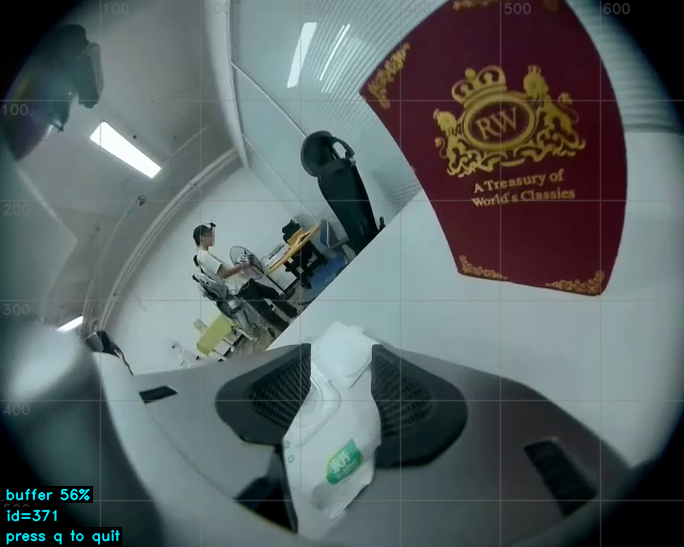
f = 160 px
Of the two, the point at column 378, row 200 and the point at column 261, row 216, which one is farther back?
The point at column 261, row 216
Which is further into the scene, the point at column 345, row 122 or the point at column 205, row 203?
The point at column 205, row 203
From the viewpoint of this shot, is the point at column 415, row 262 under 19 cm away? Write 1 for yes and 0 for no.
0
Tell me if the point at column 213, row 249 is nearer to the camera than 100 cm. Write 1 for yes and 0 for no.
0
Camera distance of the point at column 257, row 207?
Around 291 cm
